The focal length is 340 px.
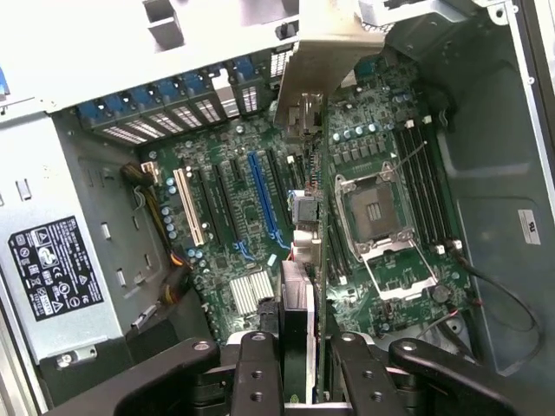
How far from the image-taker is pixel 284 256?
1.271 ft

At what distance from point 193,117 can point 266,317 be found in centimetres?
24.8

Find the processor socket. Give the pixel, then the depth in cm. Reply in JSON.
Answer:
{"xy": [375, 208], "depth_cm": 38.7}

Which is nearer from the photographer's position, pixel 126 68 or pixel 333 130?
pixel 126 68

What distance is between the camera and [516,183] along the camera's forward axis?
0.942 ft

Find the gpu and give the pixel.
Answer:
[299,217]

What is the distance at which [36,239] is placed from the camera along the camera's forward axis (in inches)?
9.33

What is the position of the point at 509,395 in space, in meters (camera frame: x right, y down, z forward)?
(0.054, 0.042, 0.078)

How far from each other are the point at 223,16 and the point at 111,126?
20.2 cm

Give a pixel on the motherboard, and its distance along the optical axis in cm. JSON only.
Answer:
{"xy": [381, 139], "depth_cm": 38.4}

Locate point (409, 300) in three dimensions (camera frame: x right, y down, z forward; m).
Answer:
(0.155, 0.103, 0.397)

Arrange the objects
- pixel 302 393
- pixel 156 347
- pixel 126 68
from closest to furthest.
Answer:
1. pixel 302 393
2. pixel 126 68
3. pixel 156 347

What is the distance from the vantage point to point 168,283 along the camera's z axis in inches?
12.51

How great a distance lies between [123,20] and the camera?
38.7cm

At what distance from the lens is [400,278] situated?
1.295 ft

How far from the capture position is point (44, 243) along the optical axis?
237mm

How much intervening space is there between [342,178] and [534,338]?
0.785 feet

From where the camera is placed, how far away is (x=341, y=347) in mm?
105

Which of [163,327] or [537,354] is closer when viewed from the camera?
[163,327]

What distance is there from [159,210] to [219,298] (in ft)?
0.395
